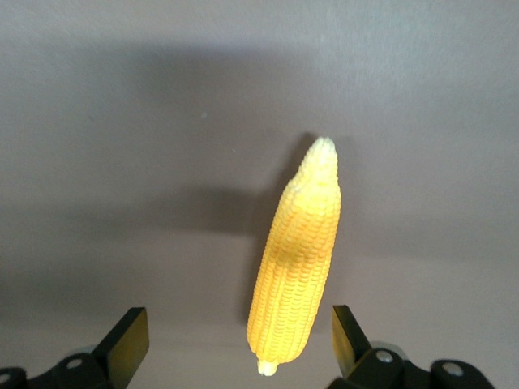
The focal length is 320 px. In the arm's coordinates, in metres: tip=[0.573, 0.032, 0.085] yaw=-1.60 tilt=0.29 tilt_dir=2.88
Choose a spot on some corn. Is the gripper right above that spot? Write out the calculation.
Corn: pixel (297, 267)
Going straight down, the gripper lands at: (253, 230)
Error right in the picture ≈ 0.031 m
Error up in the picture ≈ -0.002 m
Picture right, in the arm's axes = (cos(yaw), sin(yaw)) = (cos(-1.60), sin(-1.60)) = (-0.029, -1.000)
Picture up, in the arm's axes = (-sin(yaw), cos(yaw)) = (1.000, -0.029)
Move = error right · picture right + error up · picture up = 0.031 · (-0.029, -1.000) + (-0.002) · (1.000, -0.029) = (-0.003, -0.031) m
Goal = tip + move = (0.573, 0.032) + (-0.003, -0.031) = (0.570, 0.001) m
Length of the move = √((-0.003)² + (-0.031)²) = 0.031 m
Lined up (within 0.02 m)? 0.031 ≥ 0.02, so no
